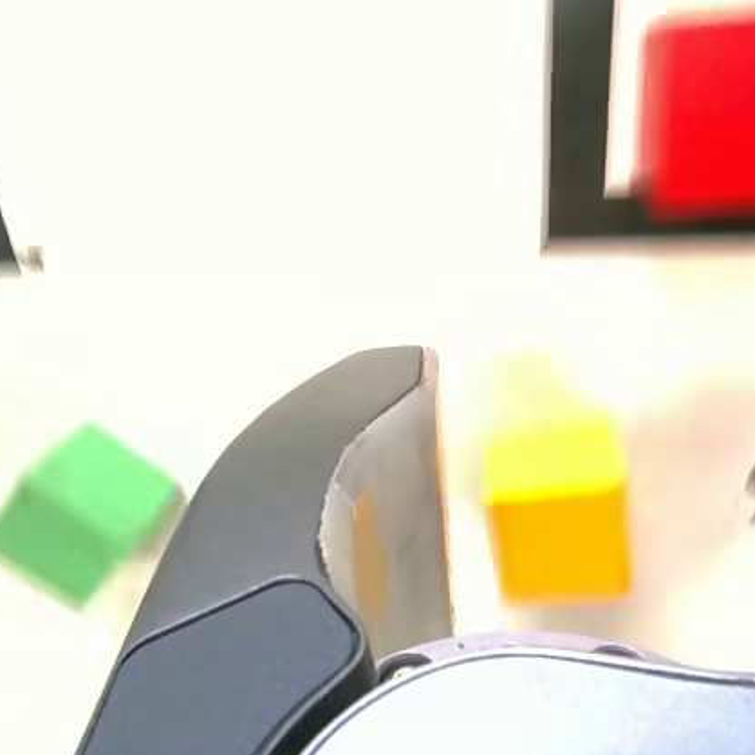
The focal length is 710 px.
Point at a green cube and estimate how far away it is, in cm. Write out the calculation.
Pixel: (93, 501)
Edge pixels: (36, 581), (127, 450)
Span in the image = √((127 − 36)² + (581 − 450)²) = 160 px
Actual span ≈ 5.2 cm
Depth = focal length × actual span ÷ span in the image = 710 × 5.2 ÷ 160 = 23.1 cm
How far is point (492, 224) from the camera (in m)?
0.208
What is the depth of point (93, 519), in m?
0.223
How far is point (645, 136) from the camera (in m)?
0.181
